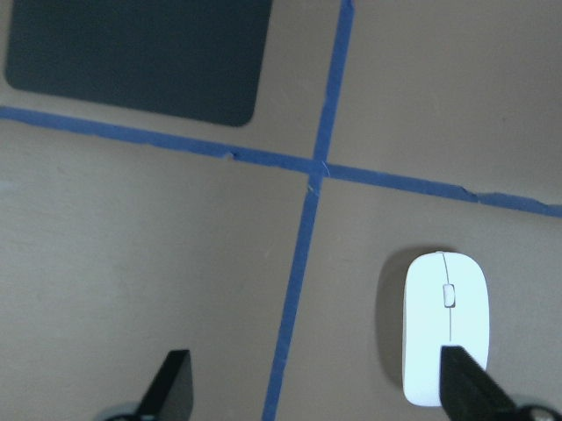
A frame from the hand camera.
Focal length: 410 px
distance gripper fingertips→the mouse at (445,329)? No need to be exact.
Roughly 14 centimeters.
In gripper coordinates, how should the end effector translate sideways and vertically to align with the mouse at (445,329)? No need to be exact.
9 centimeters right, 3 centimeters down.
